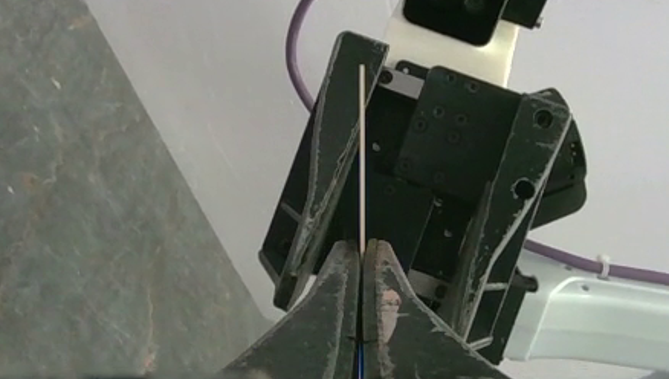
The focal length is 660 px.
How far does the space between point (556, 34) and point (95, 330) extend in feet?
1.712

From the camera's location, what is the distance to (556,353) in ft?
1.297

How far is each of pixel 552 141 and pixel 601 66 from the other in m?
0.483

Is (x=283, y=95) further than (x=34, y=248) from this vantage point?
Yes

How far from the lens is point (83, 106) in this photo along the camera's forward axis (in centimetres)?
56.2

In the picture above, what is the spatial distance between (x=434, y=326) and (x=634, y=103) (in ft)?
2.233

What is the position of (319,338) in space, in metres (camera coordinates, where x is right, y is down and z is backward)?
(-0.002, 0.020, -0.091)

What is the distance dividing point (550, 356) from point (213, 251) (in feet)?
1.267

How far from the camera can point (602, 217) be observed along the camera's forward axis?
728 mm

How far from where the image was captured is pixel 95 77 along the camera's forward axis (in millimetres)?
608

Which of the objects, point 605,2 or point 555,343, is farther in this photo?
point 605,2

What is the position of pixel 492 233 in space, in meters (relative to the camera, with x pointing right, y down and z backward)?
(0.055, 0.015, -0.228)

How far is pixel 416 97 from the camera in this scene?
10.96 inches

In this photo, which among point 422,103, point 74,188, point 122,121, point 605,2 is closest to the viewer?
point 422,103

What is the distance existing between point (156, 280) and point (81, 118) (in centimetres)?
14.5

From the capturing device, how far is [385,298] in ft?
0.349

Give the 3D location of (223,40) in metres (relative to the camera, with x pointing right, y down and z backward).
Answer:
(-0.115, -0.157, -0.700)

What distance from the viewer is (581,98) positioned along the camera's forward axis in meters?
0.693

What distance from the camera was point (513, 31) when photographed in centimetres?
28.7

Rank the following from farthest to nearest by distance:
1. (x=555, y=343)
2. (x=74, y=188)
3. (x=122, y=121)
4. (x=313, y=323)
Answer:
1. (x=122, y=121)
2. (x=74, y=188)
3. (x=555, y=343)
4. (x=313, y=323)

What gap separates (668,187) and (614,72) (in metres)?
0.146

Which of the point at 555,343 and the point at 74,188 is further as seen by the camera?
the point at 74,188

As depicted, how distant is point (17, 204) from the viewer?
1.377ft
